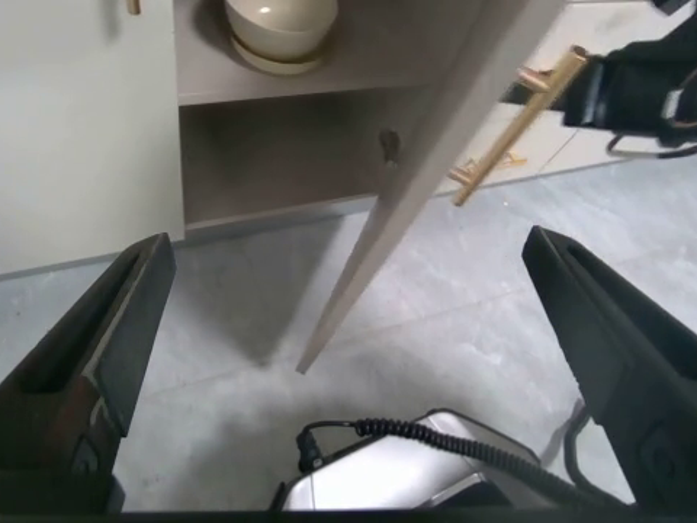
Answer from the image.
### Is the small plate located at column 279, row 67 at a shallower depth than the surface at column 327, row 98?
yes

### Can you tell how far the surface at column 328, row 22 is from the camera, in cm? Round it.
roughly 59 centimetres

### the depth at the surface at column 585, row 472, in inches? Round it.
roughly 38 inches

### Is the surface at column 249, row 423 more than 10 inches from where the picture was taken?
yes

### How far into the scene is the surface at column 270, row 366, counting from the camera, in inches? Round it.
roughly 33 inches

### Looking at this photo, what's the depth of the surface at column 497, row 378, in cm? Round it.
roughly 98 centimetres

